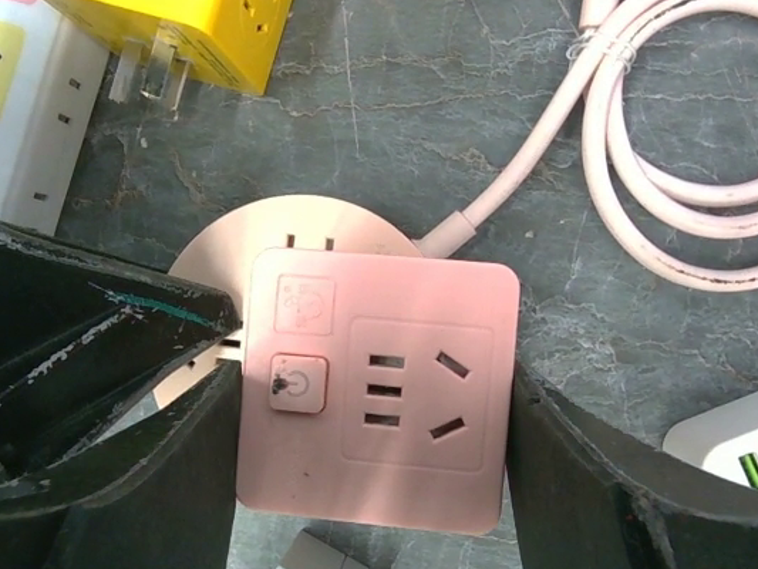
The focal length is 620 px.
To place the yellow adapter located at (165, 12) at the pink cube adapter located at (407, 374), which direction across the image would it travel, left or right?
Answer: right
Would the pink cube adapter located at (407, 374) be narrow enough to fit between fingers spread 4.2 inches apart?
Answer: Yes.
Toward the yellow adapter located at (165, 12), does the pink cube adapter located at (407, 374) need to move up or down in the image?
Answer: up
